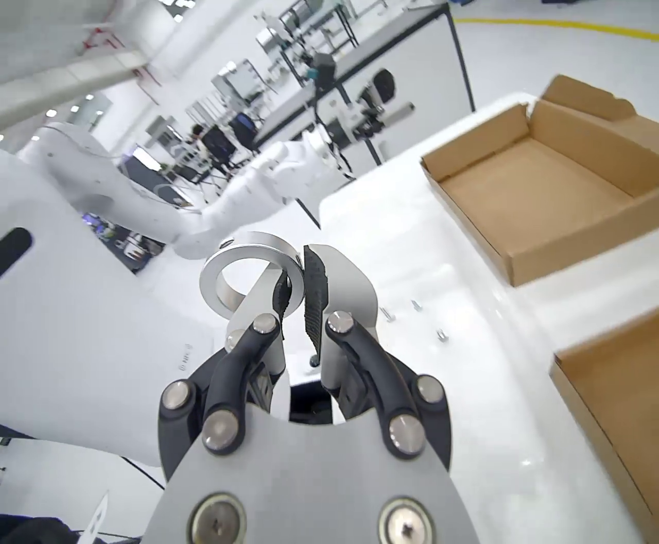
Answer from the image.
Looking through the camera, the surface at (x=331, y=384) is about 0.3ft away.
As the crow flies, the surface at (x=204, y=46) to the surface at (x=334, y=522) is 19.7ft.
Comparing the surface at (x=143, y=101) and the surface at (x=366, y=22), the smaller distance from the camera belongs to the surface at (x=366, y=22).
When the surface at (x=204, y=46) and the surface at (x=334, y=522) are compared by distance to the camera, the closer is the surface at (x=334, y=522).
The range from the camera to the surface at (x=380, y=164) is 3.2ft.
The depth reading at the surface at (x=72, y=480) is 6.3ft.
